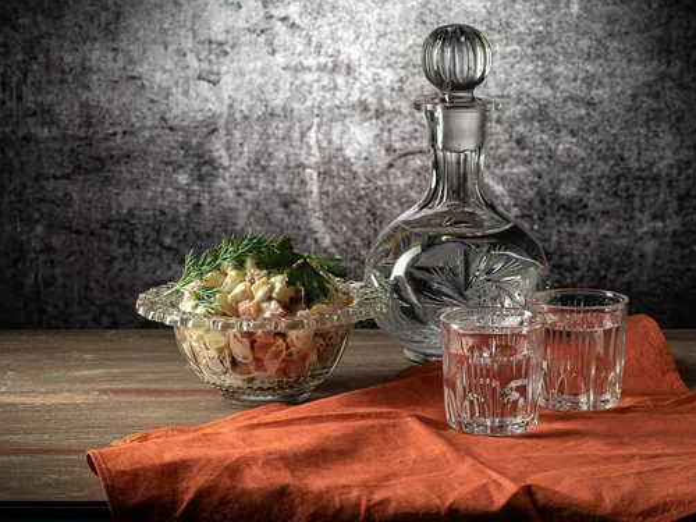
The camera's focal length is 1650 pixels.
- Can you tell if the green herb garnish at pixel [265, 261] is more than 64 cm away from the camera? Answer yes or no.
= Yes.
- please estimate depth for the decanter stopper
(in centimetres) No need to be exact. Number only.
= 119
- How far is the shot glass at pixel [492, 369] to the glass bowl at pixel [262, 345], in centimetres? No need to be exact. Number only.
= 15
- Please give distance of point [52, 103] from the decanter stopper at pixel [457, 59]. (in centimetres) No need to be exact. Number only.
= 36
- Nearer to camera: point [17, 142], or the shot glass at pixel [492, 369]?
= shot glass at pixel [492, 369]
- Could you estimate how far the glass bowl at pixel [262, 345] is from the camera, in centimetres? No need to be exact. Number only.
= 108
